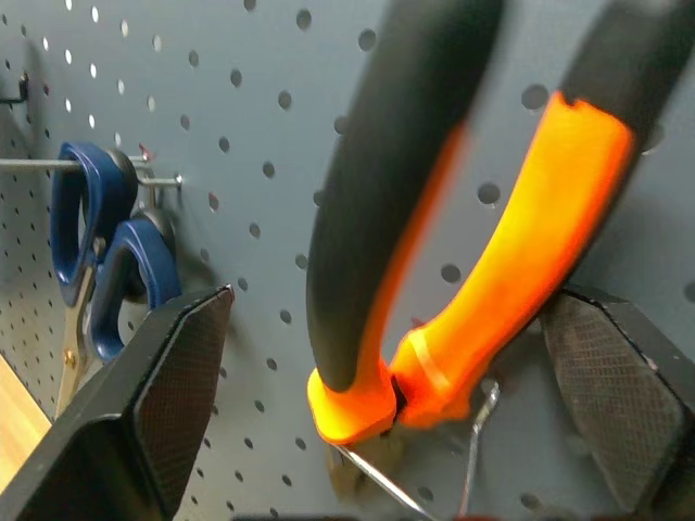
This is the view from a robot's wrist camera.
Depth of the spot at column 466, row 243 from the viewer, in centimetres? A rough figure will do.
~11 cm
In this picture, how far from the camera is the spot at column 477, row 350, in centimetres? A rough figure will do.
~9 cm
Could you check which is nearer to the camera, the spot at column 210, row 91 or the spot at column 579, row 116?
The spot at column 579, row 116
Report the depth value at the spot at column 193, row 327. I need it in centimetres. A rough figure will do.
~8 cm
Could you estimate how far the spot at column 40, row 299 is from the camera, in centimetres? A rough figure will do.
~28 cm
